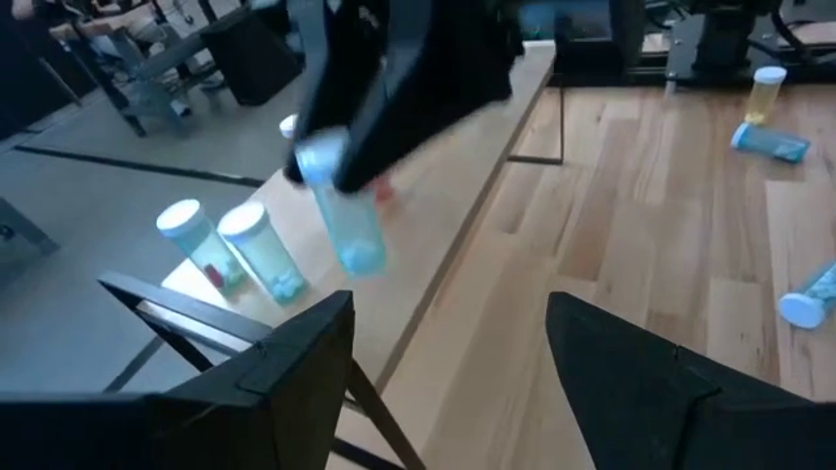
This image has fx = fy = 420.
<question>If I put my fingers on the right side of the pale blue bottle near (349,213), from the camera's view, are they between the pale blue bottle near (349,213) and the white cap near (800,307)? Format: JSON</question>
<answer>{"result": "yes"}</answer>
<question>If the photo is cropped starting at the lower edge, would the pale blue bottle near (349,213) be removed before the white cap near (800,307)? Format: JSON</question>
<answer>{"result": "no"}</answer>
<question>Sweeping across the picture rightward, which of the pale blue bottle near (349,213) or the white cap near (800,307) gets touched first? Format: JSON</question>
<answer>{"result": "the pale blue bottle"}</answer>
